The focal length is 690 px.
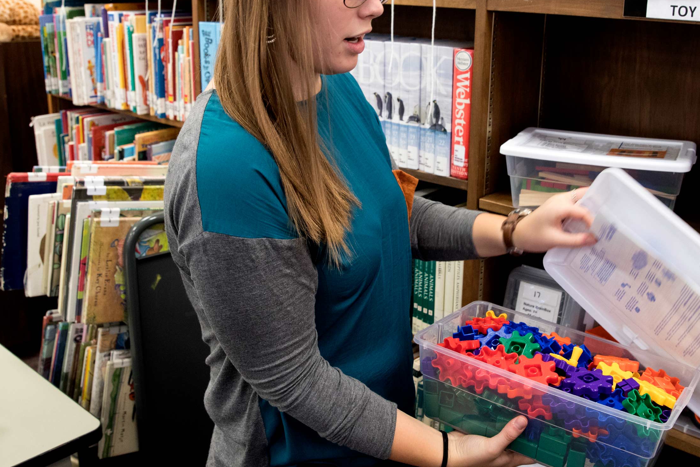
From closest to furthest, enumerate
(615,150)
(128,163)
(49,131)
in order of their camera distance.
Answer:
(615,150)
(128,163)
(49,131)

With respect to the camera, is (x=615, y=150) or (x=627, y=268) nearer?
(x=627, y=268)

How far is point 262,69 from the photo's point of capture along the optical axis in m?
0.89

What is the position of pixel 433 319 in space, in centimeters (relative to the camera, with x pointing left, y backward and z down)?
(-21, -171, 21)

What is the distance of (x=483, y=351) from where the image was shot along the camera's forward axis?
1.08 metres

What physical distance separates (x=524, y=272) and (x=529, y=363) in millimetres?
550

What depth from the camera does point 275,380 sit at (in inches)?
35.9

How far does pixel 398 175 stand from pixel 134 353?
81 cm

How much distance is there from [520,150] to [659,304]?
1.32ft

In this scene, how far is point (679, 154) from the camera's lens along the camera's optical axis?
1.25 meters

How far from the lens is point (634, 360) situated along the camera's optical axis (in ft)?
3.62

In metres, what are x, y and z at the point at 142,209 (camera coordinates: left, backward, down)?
(0.53, -1.84, -0.06)

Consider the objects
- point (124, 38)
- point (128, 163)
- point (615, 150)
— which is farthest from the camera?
point (124, 38)

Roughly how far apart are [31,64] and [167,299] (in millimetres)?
1956

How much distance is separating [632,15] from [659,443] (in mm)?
661

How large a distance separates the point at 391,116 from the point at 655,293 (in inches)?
30.3

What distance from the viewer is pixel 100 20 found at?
2547 millimetres

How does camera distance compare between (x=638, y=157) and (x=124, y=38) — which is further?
(x=124, y=38)

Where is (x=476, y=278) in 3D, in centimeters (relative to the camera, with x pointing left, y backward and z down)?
(-28, -152, 10)

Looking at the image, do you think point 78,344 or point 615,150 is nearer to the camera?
point 615,150

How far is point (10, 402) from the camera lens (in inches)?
59.3

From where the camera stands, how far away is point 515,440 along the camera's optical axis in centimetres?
105

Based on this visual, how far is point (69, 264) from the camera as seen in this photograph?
1.86 metres
